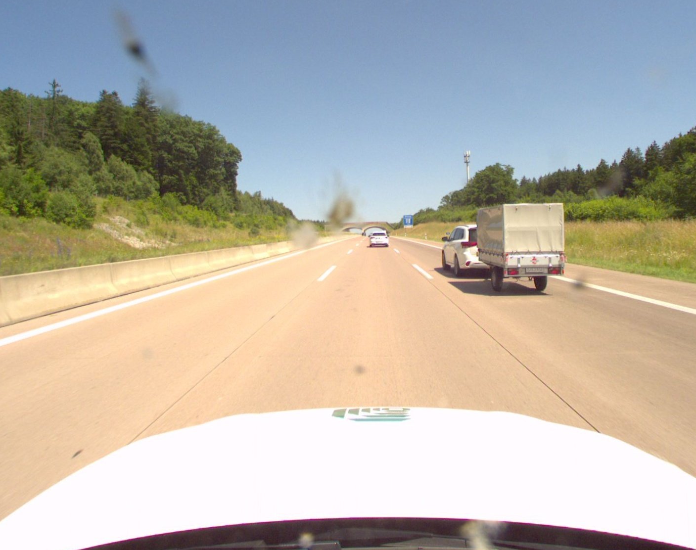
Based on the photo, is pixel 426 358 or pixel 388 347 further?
pixel 388 347

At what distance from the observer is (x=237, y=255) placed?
75.5 ft

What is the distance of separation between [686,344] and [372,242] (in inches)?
1425

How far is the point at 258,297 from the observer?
37.2 feet

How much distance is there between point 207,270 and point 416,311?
1164 centimetres

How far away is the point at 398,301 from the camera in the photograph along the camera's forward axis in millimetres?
10195

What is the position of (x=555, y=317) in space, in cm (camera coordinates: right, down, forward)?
(346, 69, 795)

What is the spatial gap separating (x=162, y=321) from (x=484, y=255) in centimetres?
859

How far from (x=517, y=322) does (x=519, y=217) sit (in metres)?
2.62

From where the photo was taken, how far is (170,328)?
786 centimetres

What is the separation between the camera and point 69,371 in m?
5.65

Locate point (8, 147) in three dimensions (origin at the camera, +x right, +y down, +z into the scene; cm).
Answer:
(-4581, -1719, 6511)

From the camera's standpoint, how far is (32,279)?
370 inches

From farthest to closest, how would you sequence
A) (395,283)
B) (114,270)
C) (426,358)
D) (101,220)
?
1. (101,220)
2. (395,283)
3. (114,270)
4. (426,358)

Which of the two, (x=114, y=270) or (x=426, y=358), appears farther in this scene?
(x=114, y=270)

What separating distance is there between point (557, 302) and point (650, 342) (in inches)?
136

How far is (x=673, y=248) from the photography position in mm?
19438

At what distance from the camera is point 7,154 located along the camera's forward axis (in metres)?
64.1

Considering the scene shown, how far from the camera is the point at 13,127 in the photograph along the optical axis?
6620 centimetres

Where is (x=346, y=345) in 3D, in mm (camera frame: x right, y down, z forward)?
(-9, 899, 6442)

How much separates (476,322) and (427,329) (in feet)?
3.23

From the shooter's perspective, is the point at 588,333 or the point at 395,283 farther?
the point at 395,283

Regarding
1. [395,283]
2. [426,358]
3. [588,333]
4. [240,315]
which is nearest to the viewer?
[426,358]
